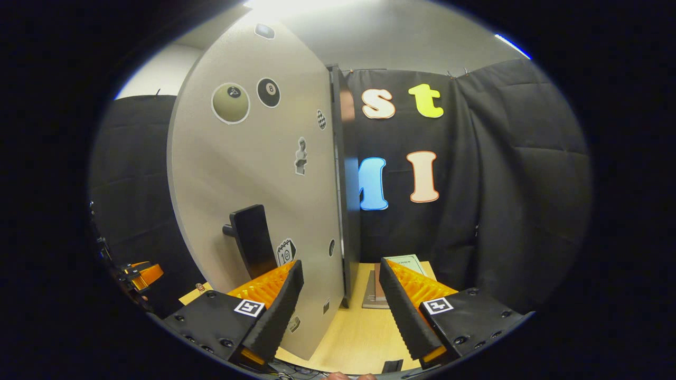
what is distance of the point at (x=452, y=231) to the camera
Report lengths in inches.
30.2 inches.
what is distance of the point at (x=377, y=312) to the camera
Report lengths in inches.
20.9 inches.
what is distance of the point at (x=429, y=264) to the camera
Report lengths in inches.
33.8 inches.
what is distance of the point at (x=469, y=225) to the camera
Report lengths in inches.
27.5 inches.
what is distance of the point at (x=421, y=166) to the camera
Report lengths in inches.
31.9 inches.
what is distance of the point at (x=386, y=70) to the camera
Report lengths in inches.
30.1 inches.
